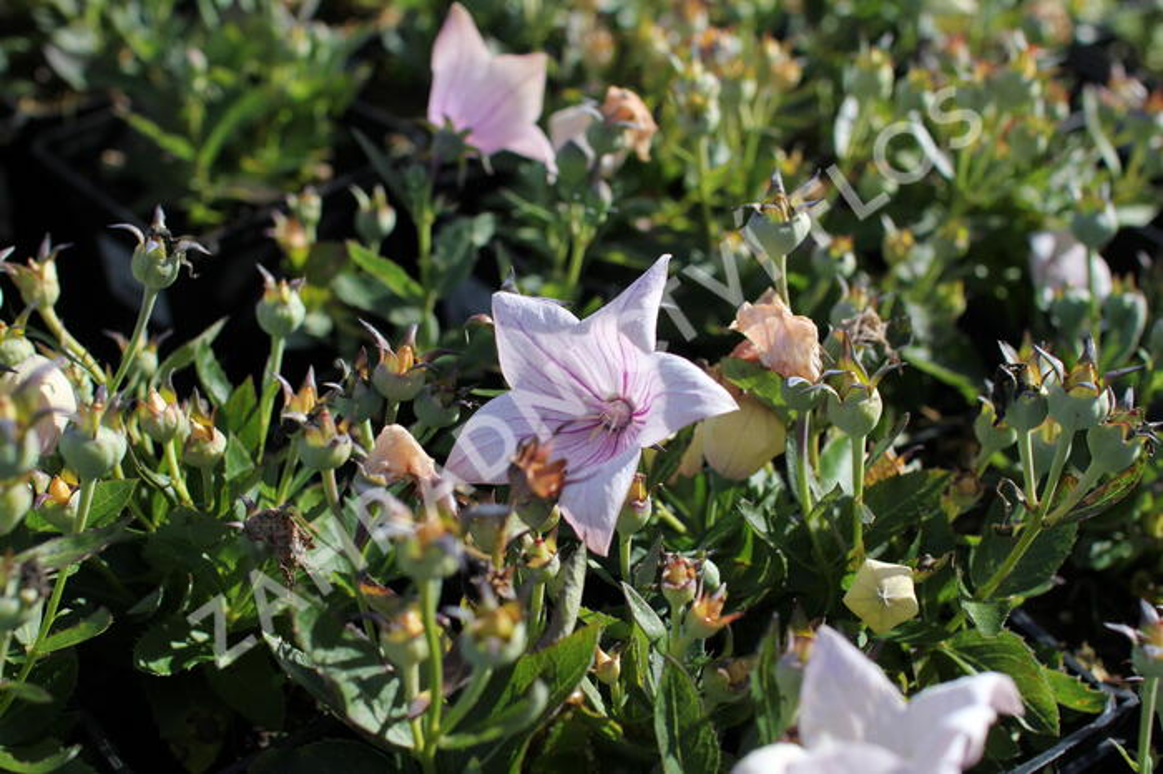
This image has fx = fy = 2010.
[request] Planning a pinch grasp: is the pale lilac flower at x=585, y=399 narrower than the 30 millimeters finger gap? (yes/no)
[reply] No.
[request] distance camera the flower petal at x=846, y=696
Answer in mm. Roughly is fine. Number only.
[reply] 345
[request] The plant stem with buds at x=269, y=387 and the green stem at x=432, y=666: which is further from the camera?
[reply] plant stem with buds
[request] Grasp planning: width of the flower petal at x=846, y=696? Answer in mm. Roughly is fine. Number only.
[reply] 21
